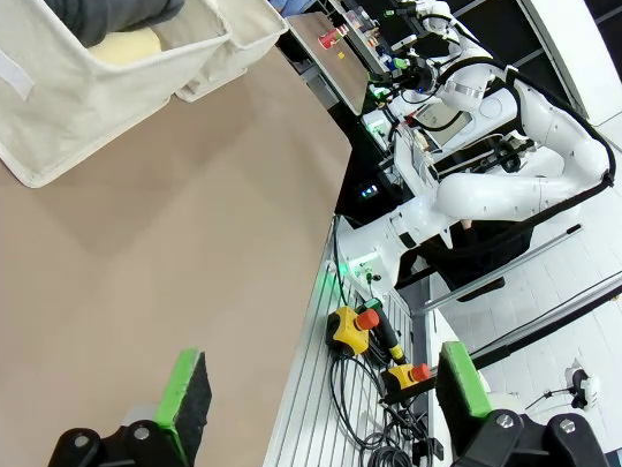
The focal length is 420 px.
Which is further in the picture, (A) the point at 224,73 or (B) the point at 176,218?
(A) the point at 224,73

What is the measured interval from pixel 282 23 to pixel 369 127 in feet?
4.557

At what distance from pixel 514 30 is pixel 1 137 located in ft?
15.167

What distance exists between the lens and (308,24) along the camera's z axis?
7.011 ft

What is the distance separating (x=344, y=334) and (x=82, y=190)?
0.600 metres

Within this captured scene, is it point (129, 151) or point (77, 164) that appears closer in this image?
point (77, 164)

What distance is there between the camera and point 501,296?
8.947ft

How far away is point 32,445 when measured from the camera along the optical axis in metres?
0.209

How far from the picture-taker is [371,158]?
2.081 metres

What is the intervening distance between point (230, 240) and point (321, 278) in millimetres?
466

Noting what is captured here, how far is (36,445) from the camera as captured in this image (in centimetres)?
21.1

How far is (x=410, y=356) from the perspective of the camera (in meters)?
1.154

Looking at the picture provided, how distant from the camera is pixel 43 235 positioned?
296 mm

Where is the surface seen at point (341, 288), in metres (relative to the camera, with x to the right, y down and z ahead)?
(0.072, 0.131, 0.981)

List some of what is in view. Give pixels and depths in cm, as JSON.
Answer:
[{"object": "yellow towel", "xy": [131, 46], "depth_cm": 39.1}]

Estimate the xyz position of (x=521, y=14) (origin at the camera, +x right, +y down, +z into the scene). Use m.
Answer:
(2.177, -2.294, 3.545)

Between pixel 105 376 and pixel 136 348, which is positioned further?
pixel 136 348

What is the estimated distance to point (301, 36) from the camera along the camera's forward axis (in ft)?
6.220
